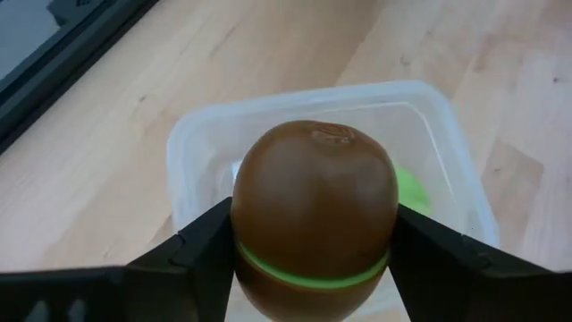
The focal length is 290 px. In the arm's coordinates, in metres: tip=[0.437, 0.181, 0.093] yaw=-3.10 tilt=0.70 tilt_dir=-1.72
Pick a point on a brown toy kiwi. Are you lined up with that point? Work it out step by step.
Brown toy kiwi: at (312, 210)
Spot straight below the gripper: (314, 214)
Gap right in the picture ≈ -0.008 m
Gap up in the picture ≈ -0.005 m
Picture right, in the arm's axes = (cos(yaw), sin(yaw)) = (cos(-3.10), sin(-3.10)) = (-0.999, -0.042)
Picture up, in the arm's axes = (-sin(yaw), cos(yaw)) = (0.042, -0.999)
Move = gap right × picture right + gap up × picture up = -0.008 × (-0.999, -0.042) + (-0.005) × (0.042, -0.999) = (0.008, 0.005) m
New position = tip + move = (0.437, 0.181) + (0.008, 0.005) = (0.445, 0.186) m
Distance to move = √(0.008² + 0.005²) = 0.009 m
Lined up (within 0.02 m)? 0.009 < 0.02, so yes
